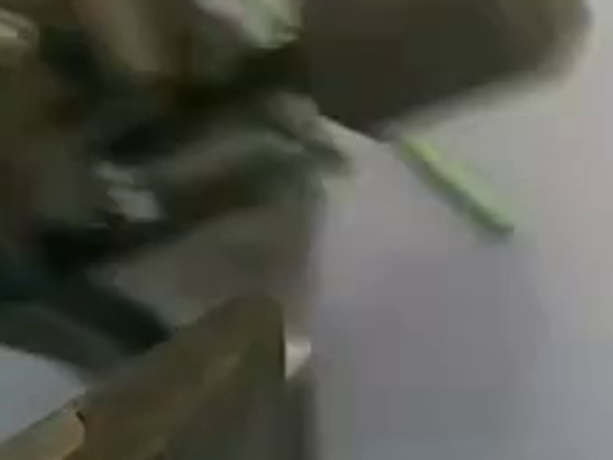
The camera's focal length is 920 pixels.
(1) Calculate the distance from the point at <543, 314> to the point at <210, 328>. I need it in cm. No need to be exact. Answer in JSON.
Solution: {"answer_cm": 15}
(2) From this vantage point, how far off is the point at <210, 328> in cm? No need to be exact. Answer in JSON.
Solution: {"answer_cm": 9}
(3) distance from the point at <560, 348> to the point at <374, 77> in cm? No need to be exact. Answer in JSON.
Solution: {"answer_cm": 11}
